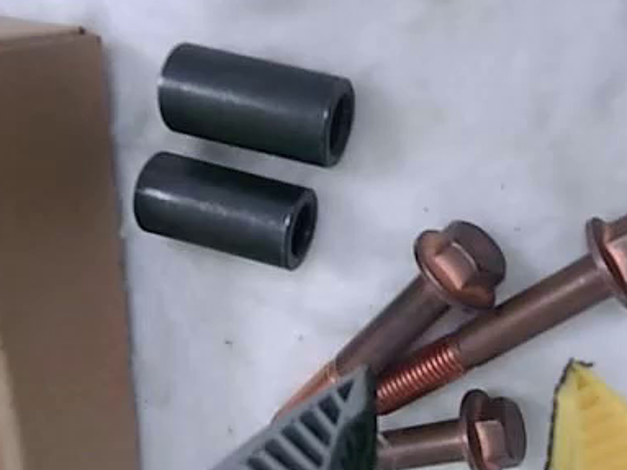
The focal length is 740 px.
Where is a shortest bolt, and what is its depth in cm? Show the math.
Location: (485, 438)
Opposite edges: (405, 428), (525, 441)
Apparent size = √((525 − 405)² + (441 − 428)²) = 121 px
Actual size ≈ 3.1 cm
Distance from the camera = focal length × actual size / apparent size = 740 × 3.1 / 121 = 19.0 cm
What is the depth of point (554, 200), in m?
0.163
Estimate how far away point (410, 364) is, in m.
0.177
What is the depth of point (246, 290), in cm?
19.2
